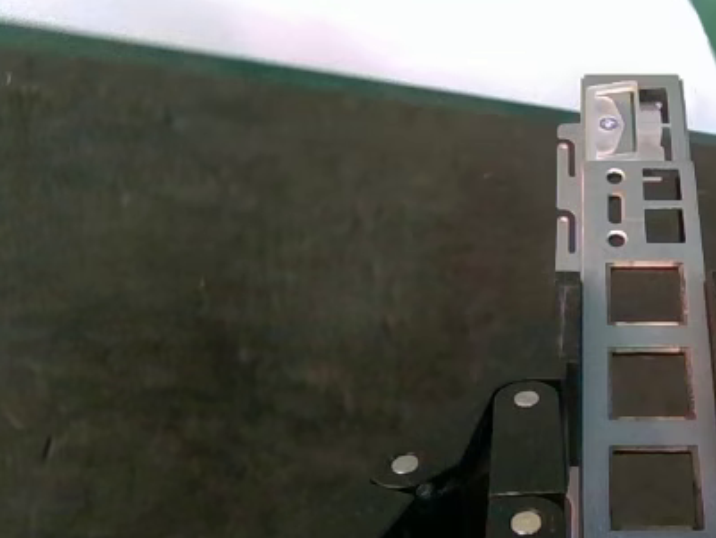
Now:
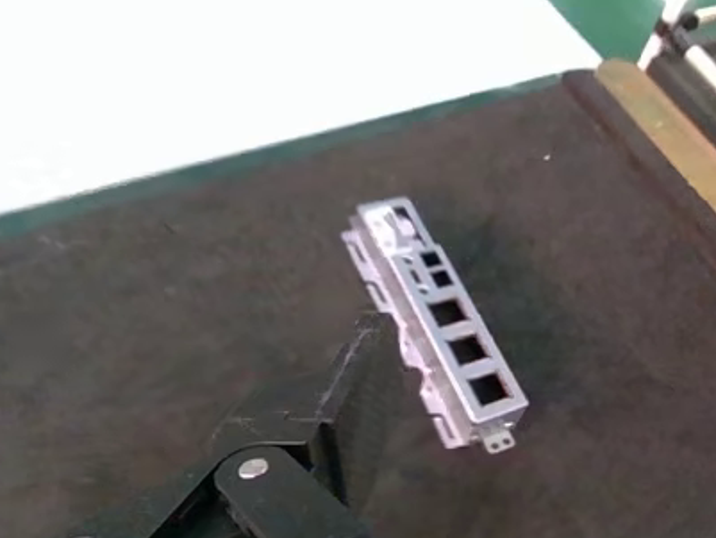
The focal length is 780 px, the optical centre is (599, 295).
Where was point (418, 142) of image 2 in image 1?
[536, 146]
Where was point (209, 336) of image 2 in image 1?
[137, 285]
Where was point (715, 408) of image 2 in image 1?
out of view
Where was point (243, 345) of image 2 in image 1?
[180, 317]
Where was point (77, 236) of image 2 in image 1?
[27, 79]
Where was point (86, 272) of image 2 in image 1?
[10, 129]
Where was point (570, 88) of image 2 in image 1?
out of view
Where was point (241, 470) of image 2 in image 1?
on the gripper
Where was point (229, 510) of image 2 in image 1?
on the gripper
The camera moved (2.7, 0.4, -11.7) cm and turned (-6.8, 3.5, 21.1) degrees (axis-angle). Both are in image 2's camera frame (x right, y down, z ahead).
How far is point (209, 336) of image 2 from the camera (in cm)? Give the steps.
Match in image 1: (137, 285)
Lens distortion: small
Without the rotation = (137, 285) rotated by (6.8, -3.5, -21.1) degrees = (85, 374)
Shift in x = 85 - 209 = -124 px
Pixels from centre = 85 - 599 = -514 px
Depth = (focal length * move right - pixels from centre * move ahead) / shift = (780 * 2.7 - (-514) * (-11.7)) / (-124) = (2106 - 6013.8) / (-124) = -3907.8 / (-124) = 31.5 cm
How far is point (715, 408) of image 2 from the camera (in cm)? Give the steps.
Match in image 1: out of view, so can't triangulate
Depth by eye ~ 39.7 cm
